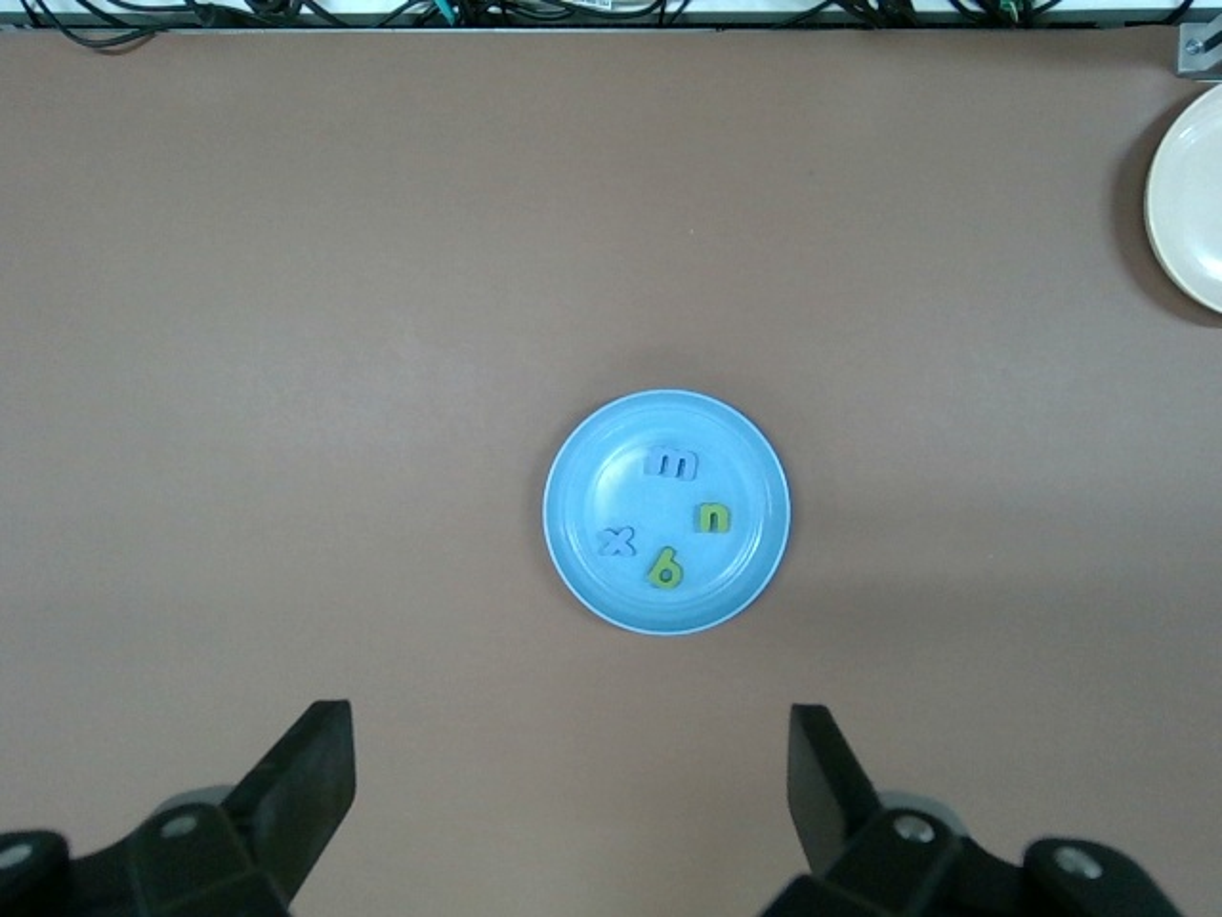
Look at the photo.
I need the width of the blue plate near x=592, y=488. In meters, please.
About 0.202 m.
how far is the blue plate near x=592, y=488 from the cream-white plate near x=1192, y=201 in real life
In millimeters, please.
About 548 mm.
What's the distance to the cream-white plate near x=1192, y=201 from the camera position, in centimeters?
About 60.5 cm.
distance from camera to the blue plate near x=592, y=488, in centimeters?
About 62.0 cm.
